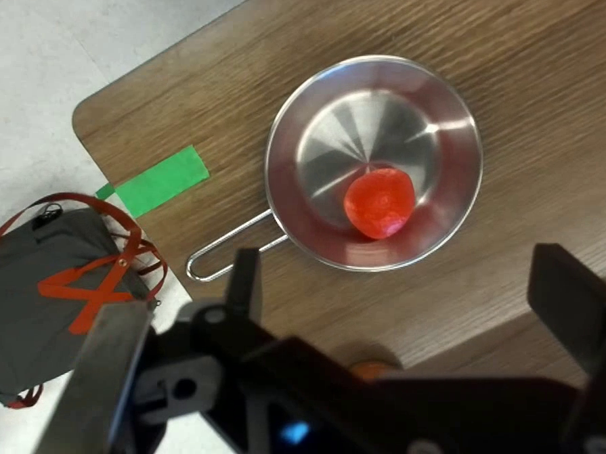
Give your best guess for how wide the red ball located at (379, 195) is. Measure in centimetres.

4.9

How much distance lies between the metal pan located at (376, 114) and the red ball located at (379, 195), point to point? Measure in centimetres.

5.5

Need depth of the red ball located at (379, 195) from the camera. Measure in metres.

0.338

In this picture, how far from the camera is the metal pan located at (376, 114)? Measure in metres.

0.333

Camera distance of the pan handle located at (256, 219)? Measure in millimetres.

352

